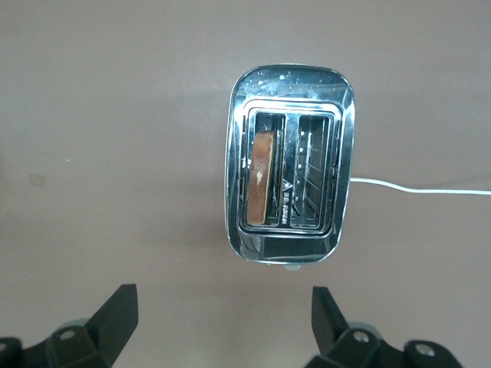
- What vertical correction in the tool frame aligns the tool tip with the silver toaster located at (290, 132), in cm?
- 10 cm up
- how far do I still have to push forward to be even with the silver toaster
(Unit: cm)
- Around 21 cm
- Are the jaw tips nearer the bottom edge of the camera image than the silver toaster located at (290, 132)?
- Yes
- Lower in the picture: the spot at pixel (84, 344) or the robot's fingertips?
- The spot at pixel (84, 344)
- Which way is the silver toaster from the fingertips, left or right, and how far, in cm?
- 6 cm to the right
